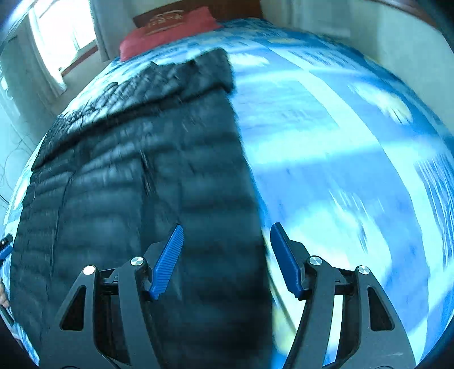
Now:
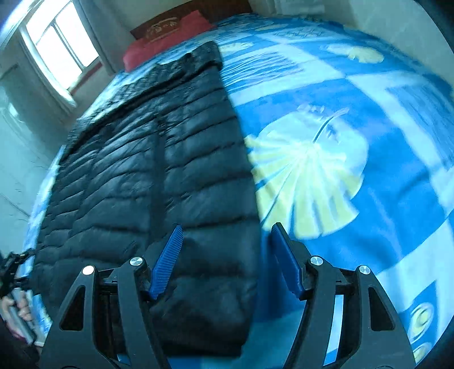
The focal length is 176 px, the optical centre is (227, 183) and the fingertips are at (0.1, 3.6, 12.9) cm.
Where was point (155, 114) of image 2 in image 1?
[142, 144]
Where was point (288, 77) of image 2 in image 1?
[318, 133]
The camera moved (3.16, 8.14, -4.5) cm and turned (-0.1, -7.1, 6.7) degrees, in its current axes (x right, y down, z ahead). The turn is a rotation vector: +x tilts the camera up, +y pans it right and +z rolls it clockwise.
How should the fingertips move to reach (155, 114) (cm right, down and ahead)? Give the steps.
In image 1: (142, 144)
Lens distortion: too large to triangulate
Depth by eye ≈ 25.1 cm
Right of the camera ≈ -11.7 cm
Down from the camera ≈ -11.2 cm
Offset = (right, down, depth) - fingertips = (-11.7, -11.2, 25.1) - (0.1, 3.6, 12.9) = (-11.8, -14.8, 12.2) cm
Is that point where the fingertips would close? no
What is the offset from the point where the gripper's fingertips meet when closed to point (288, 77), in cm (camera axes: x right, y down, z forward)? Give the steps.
In image 1: (318, 133)
Lens distortion: large, but it mostly cancels out here
With the camera's turn undone = (318, 133) rotated by (0.1, 7.1, -6.7) degrees = (340, 117)
Parallax in x = 340 - 288 = 52 px
Pixels from centre = 340 - 227 = 113 px
Depth = (focal length × move right - pixels from centre × move ahead) / parallax = (176 × 3.16 - 113 × (-4.5)) / 52 = (556.16 - (-508.5)) / 52 = 1064.66 / 52 = 20.5 cm
Right of the camera ≈ 8.6 cm
Down from the camera ≈ -15.0 cm
Offset = (right, down, depth) - fingertips = (8.6, -15.0, 20.5) - (0.1, 3.6, 12.9) = (8.5, -18.6, 7.6) cm
Is that point where the fingertips would close? no
